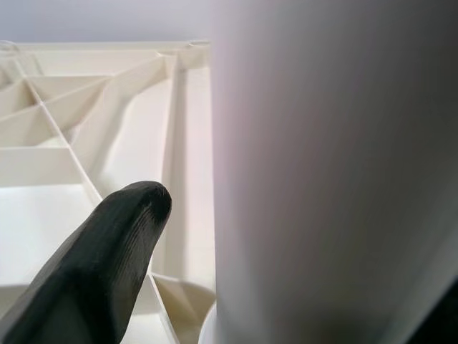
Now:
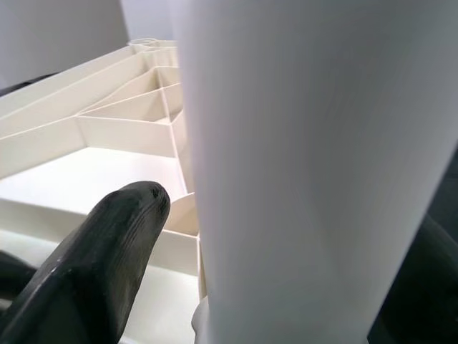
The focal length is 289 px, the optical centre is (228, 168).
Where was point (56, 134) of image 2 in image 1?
out of view
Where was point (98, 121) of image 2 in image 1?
out of view
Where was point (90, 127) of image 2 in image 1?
out of view
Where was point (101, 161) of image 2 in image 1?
out of view
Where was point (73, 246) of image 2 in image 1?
on the gripper
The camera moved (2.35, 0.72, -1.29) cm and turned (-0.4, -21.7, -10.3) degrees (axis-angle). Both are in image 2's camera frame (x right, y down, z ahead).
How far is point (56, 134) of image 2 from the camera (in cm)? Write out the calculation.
Match in image 1: out of view, so can't triangulate
Estimated depth ~ 26.7 cm
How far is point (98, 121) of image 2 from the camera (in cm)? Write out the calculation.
Match in image 1: out of view, so can't triangulate
Estimated depth ~ 26.5 cm
